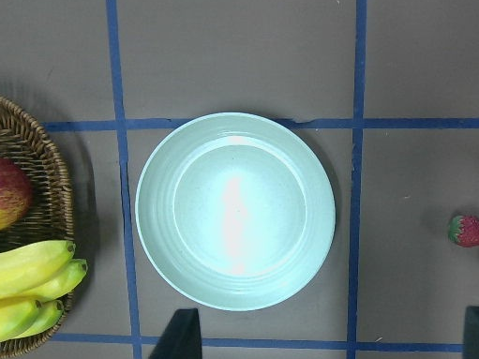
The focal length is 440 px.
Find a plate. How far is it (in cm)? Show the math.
Position in the image: (234, 204)
Endpoints: (135, 211), (334, 211)
Apparent size = 334 - 135 = 199 px
Real size ≈ 19.5 cm
Depth = focal length * real size / apparent size = 440 * 19.5 / 199 = 43.1 cm
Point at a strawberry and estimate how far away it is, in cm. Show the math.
Position in the image: (468, 231)
Endpoints: (470, 216), (470, 246)
Apparent size = 246 - 216 = 30 px
Real size ≈ 2.9 cm
Depth = focal length * real size / apparent size = 440 * 2.9 / 30 = 42.5 cm
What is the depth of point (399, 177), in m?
0.434
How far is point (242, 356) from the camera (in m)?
0.481
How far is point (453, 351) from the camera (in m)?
0.465
